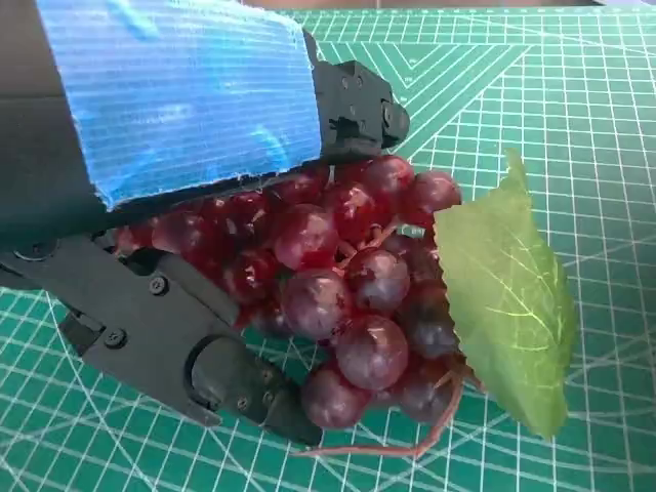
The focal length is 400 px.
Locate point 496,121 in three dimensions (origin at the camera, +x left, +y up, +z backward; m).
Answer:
(-0.085, 0.064, -0.200)

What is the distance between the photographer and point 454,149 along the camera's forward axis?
19.4cm

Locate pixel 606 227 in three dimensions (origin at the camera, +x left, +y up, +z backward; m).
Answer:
(-0.110, 0.008, -0.156)

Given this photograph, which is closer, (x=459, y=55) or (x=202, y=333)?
(x=202, y=333)

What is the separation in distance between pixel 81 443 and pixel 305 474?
0.270 ft

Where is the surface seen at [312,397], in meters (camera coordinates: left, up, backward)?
(0.004, -0.038, -0.101)

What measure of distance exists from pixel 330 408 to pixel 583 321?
95 millimetres

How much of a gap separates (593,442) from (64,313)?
8.00 inches

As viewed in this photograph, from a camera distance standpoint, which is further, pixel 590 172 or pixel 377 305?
pixel 590 172

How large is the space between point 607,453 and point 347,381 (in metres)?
0.08

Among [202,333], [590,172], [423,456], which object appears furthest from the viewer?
[590,172]

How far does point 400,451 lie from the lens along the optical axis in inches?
4.86

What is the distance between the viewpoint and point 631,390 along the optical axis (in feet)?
0.40

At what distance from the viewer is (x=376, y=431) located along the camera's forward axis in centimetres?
12.8

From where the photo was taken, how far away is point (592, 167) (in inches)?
6.88

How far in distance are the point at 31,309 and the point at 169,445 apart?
0.10 meters

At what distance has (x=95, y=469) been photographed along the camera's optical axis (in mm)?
136

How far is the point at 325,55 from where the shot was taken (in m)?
0.26

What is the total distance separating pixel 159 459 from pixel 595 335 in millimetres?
152

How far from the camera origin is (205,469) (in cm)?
13.1

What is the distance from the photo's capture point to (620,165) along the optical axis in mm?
173

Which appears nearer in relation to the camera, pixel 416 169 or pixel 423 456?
pixel 423 456

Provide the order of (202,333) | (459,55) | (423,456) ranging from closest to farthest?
(202,333)
(423,456)
(459,55)
